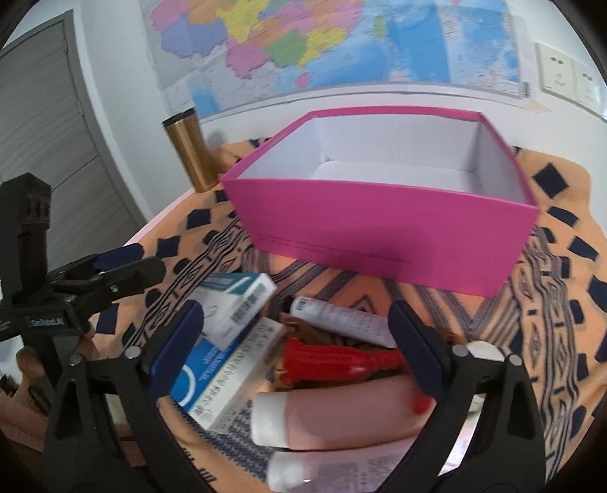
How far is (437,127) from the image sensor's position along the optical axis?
275 millimetres

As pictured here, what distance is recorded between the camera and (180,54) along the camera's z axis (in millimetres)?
436

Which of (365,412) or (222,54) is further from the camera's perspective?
(222,54)

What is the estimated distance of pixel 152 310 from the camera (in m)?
0.25

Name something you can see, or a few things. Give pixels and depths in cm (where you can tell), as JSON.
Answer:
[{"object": "grey door", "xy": [49, 132]}, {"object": "gold tumbler", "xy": [189, 151], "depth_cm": 45.1}, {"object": "blue carton", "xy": [224, 376], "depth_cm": 14.9}, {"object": "teal carton", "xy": [231, 303], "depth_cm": 16.0}, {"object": "pink tube", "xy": [334, 417], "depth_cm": 11.1}, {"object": "white tube", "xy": [341, 318], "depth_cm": 17.5}]

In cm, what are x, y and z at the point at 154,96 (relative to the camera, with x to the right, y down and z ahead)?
(-48.4, -49.5, 59.3)

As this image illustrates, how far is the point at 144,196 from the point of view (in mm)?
1195

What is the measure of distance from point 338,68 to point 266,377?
0.46 meters

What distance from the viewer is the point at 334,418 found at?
0.11 meters

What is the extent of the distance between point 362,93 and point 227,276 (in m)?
0.36

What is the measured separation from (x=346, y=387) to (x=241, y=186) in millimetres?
196

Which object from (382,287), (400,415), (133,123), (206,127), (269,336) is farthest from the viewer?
(133,123)

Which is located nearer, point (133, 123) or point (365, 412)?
point (365, 412)

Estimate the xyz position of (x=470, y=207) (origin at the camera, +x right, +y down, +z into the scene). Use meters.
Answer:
(0.115, -0.020, 0.120)

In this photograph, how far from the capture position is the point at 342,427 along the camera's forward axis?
0.11m

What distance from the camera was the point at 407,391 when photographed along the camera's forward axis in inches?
4.50

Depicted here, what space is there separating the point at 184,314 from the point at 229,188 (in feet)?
0.56

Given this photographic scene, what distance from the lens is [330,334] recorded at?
177 millimetres
